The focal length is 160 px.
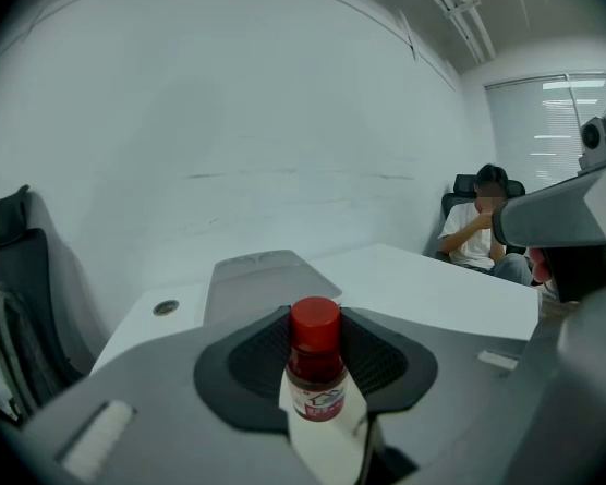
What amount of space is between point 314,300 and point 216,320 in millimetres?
164

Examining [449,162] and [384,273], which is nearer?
[384,273]

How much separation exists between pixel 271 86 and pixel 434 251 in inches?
53.17

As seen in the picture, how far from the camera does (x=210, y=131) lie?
0.381 metres

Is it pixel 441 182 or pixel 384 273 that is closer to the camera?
pixel 384 273

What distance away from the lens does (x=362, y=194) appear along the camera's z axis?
2.075ft

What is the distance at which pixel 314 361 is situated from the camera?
89mm

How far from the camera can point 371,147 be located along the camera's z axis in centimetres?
60.1

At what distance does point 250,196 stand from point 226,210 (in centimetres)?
8.2

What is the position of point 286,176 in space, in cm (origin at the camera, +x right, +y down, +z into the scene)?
(-5.6, -21.2, 50.1)

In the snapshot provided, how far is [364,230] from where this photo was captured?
674 mm

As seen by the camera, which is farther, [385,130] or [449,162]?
[449,162]

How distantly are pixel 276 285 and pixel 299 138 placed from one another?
465mm

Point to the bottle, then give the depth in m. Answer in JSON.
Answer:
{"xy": [316, 361], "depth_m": 0.089}

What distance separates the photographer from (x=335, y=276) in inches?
18.38

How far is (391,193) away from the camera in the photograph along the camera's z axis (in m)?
0.700

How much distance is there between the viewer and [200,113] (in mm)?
353

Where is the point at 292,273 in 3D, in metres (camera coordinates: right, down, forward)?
(-0.020, 0.060, 0.320)
